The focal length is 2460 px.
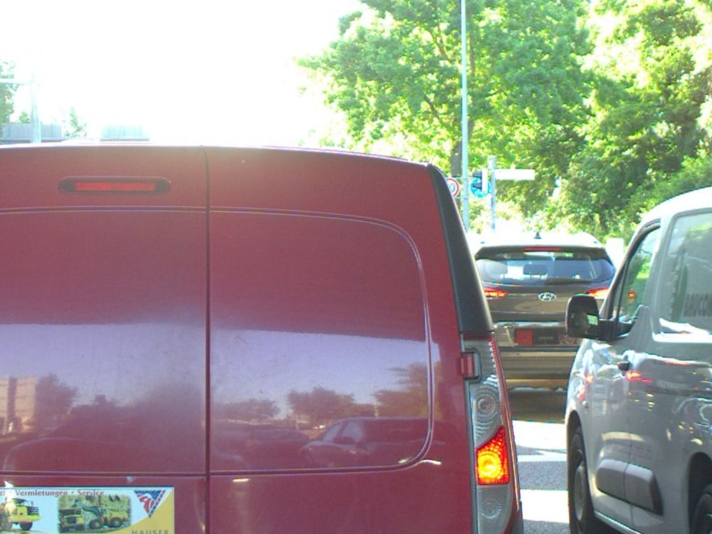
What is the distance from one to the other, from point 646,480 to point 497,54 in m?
64.2

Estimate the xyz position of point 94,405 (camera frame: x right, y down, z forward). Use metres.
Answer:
(-0.54, 0.28, 5.03)

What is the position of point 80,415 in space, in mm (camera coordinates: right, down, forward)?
(-571, 305, 5065)

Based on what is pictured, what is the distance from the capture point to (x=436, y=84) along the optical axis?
2868 inches

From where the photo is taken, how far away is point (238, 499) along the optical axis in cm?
507

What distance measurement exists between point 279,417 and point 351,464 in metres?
0.19

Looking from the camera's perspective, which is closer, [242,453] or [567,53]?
[242,453]

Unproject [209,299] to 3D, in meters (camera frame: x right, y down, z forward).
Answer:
(-0.31, 0.07, 5.15)

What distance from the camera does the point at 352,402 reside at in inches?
202

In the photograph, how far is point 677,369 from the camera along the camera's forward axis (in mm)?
10146

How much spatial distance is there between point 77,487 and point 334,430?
0.55 m

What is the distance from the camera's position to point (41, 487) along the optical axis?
5.04 meters

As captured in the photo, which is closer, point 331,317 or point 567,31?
point 331,317

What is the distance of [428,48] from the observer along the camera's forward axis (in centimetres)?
7275

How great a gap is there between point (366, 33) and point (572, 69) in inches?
281

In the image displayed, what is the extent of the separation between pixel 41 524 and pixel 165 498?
10.3 inches

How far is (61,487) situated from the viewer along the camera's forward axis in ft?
16.6

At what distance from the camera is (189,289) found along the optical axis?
5.13 metres

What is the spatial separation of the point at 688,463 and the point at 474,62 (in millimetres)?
64168

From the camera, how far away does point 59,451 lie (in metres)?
5.04

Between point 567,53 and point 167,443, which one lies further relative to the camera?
point 567,53
